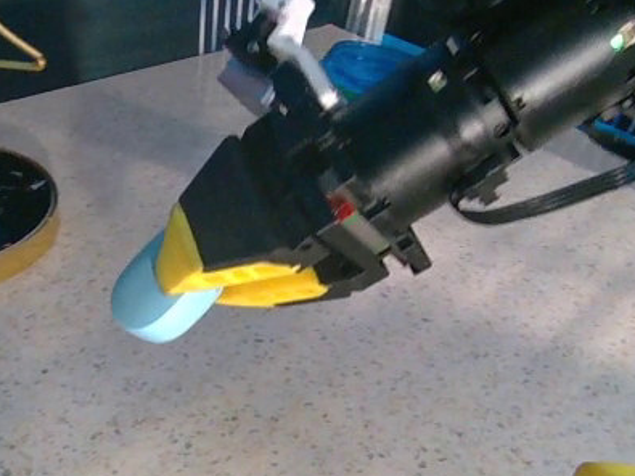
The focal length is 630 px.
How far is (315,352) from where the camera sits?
36.9 cm

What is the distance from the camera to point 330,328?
38.8 cm

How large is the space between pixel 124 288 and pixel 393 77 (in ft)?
0.509

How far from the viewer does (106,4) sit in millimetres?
590

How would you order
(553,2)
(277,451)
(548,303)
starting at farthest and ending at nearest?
1. (548,303)
2. (277,451)
3. (553,2)

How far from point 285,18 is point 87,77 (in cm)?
39.3

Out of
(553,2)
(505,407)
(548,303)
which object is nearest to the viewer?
(553,2)

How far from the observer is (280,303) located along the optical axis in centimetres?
29.4

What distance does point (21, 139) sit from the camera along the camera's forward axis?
50.1cm

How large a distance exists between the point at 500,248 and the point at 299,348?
7.91 inches

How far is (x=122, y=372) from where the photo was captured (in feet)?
1.079

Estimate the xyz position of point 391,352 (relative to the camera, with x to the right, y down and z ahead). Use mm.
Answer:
(44, 69, 381)

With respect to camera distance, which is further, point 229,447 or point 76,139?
point 76,139

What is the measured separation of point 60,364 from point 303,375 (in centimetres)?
13.5

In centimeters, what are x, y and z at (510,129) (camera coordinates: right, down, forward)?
(6.7, -3.8, 23.2)

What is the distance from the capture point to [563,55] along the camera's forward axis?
220mm

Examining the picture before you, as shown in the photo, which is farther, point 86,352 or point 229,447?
point 86,352

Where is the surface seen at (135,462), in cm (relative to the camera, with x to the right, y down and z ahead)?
(-8.7, 10.8, 28.8)

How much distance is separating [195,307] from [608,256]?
1.171ft

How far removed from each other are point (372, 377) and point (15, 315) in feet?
0.692

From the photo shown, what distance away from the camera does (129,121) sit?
1.822ft

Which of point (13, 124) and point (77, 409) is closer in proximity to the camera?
point (77, 409)

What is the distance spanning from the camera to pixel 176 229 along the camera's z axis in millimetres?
254
